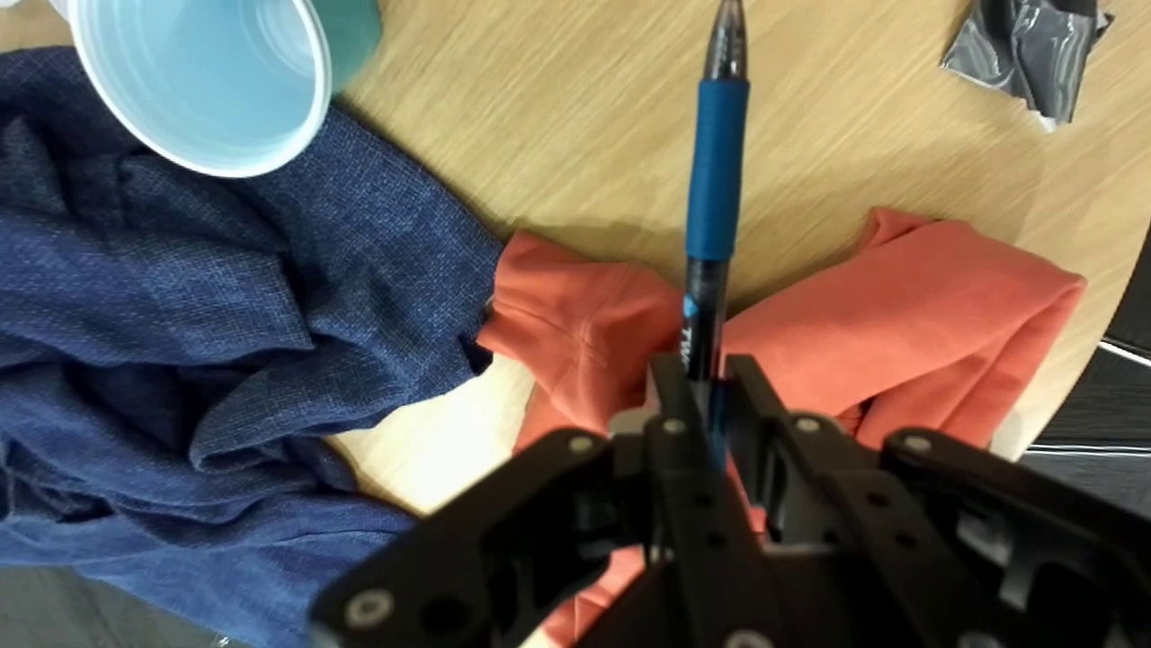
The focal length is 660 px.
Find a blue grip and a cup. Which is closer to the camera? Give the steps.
Blue grip: at (717, 167), depth ≈ 14.8 cm
Cup: at (218, 73), depth ≈ 30.3 cm
Compare the depths: 14.8 < 30.3
Answer: blue grip
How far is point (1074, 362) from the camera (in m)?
0.443
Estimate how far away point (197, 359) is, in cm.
43.6
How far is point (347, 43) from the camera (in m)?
0.315
